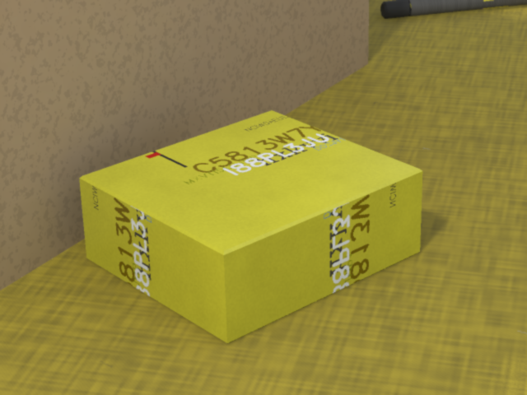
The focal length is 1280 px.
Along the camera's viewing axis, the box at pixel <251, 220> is 37.2 cm out.
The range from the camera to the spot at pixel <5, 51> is 37.9 cm.
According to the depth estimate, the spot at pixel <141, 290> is 39.6 cm from the camera.
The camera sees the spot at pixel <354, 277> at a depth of 39.7 cm.
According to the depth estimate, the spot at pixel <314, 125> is 51.7 cm from the camera.
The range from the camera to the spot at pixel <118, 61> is 42.6 cm.
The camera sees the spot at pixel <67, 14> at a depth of 39.9 cm.
